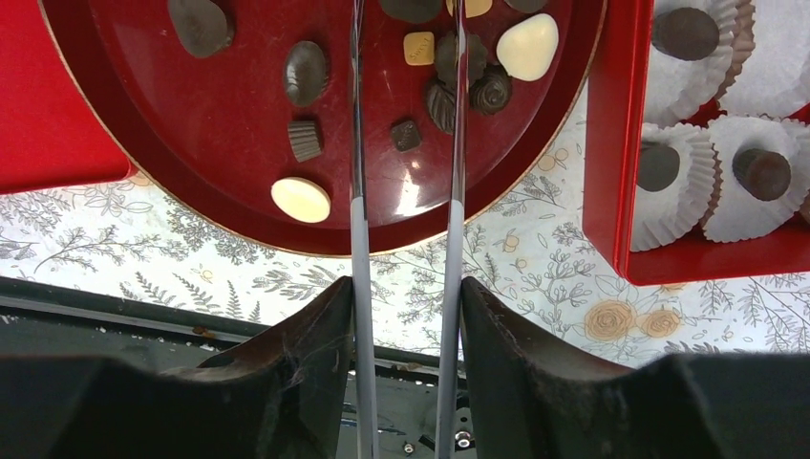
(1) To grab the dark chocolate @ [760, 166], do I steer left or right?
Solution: right
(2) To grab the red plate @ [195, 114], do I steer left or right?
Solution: left
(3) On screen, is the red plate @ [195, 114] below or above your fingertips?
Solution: above
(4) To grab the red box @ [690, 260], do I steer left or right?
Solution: right
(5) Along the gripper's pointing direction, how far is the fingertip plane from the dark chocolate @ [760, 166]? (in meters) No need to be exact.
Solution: 0.11 m
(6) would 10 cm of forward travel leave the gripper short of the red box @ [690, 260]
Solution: no
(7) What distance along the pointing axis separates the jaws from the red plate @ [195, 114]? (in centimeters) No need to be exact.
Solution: 15 cm
